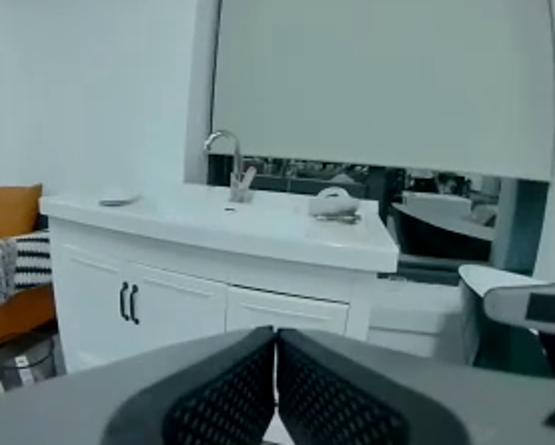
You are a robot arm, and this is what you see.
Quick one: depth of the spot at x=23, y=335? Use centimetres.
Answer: about 109.2 centimetres
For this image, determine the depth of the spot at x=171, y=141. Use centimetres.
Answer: about 121.5 centimetres
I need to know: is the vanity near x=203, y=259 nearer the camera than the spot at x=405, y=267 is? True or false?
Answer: true
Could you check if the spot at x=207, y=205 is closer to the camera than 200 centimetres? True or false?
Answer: true
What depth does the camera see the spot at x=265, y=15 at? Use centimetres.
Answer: about 118.9 centimetres
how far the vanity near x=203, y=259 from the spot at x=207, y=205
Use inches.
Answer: about 14.9 inches
